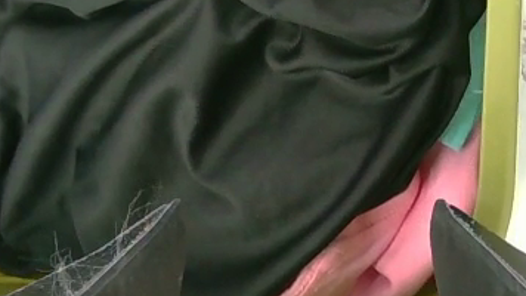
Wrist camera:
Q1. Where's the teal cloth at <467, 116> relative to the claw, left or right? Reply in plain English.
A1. The teal cloth at <467, 116> lies to the gripper's right.

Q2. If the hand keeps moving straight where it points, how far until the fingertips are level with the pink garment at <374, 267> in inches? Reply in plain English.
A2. In the pointing direction, the distance still to close between the jaws and the pink garment at <374, 267> is 1.6 in.

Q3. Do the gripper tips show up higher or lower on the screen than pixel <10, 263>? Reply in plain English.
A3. The gripper tips are higher in the image.

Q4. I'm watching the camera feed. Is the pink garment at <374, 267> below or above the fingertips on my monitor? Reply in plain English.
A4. The pink garment at <374, 267> appears below the fingertips in the 2D image.

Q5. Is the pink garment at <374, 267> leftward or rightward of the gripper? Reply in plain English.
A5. For alignment with the pink garment at <374, 267>, the direction of travel is right.

